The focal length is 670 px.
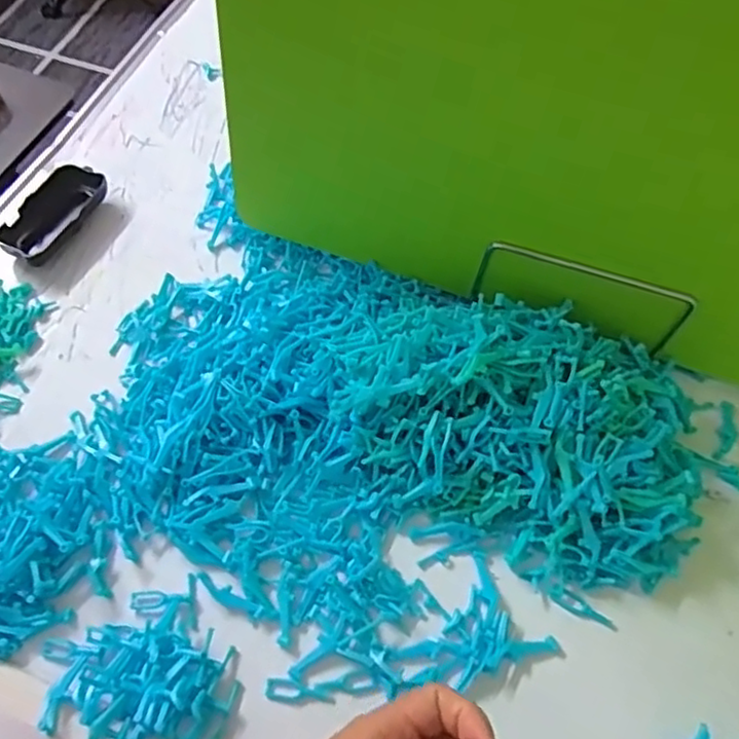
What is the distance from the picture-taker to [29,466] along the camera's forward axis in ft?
1.498

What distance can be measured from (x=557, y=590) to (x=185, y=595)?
0.802 ft

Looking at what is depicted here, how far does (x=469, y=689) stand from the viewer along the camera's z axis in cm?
41.7

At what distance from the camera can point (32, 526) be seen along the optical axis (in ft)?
1.358

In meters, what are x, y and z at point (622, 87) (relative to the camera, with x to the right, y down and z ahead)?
(0.205, -0.233, 0.580)

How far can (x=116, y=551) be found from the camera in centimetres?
43.8

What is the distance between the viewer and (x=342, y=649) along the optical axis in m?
0.418

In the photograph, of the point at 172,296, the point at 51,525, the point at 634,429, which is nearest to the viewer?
the point at 51,525

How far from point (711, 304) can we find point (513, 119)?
235mm

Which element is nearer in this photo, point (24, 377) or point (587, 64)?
point (24, 377)

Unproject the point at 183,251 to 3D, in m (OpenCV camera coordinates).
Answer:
(-0.168, -0.106, 0.585)

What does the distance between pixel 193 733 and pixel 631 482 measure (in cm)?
31.5

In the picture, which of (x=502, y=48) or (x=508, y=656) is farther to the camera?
(x=502, y=48)

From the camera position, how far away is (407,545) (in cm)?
46.6

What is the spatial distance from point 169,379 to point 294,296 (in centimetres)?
12.2

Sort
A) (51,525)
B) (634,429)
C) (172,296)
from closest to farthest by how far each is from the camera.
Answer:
(51,525) → (634,429) → (172,296)

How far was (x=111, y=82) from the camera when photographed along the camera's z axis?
69.4cm

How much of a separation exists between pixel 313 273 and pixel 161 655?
0.319 metres

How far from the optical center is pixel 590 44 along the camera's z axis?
0.569 metres

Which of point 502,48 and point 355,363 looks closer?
point 355,363

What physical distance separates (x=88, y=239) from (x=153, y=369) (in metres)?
0.154

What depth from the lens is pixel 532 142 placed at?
1.947 ft

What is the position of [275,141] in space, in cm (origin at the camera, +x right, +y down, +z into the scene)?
(-7.4, -17.6, 51.2)
